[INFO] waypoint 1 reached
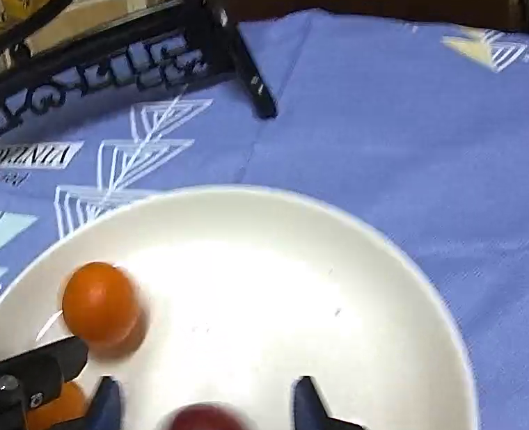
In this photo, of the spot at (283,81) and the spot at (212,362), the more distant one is the spot at (283,81).
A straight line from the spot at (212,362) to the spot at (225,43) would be 25.6 centimeters long.
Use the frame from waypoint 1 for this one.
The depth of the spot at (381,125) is 31.3 centimeters.
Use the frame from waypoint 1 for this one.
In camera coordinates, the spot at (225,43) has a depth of 33.8 centimeters.
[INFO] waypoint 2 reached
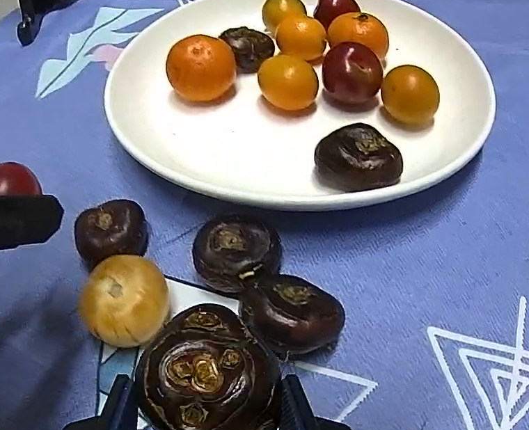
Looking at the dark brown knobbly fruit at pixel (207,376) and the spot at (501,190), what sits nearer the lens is the dark brown knobbly fruit at pixel (207,376).
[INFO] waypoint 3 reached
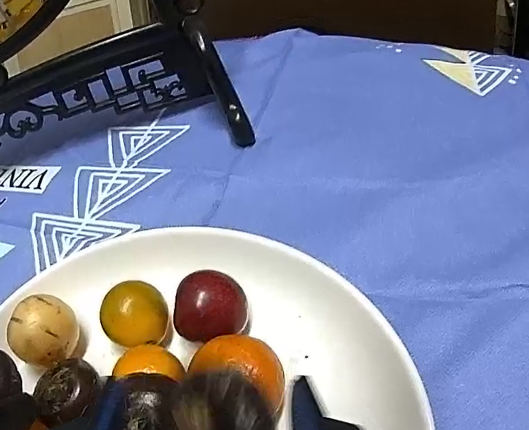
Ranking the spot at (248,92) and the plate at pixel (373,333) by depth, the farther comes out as the spot at (248,92).
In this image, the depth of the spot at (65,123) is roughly 36.8 centimeters.
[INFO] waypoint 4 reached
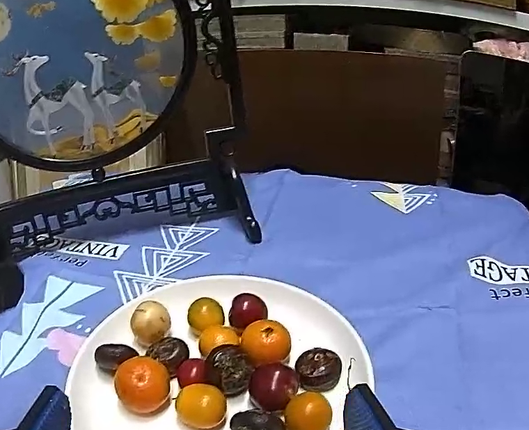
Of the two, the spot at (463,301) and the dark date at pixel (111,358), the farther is the spot at (463,301).
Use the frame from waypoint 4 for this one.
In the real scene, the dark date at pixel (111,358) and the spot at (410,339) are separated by 28.0 centimeters, point to point.
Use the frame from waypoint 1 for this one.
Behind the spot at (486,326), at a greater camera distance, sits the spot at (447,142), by 9.8 centimeters.
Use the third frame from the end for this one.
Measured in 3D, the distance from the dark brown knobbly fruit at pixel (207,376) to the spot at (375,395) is 9.7 centimeters.
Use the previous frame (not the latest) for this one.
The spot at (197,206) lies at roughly 30.2 centimeters from the camera.
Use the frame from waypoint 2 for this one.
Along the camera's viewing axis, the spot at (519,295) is 18.9 centimeters out.
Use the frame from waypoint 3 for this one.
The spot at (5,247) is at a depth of 30.0 centimeters.
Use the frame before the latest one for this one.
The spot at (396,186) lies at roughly 28.7 centimeters from the camera.
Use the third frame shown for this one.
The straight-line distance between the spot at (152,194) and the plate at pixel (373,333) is 20.1 centimeters.
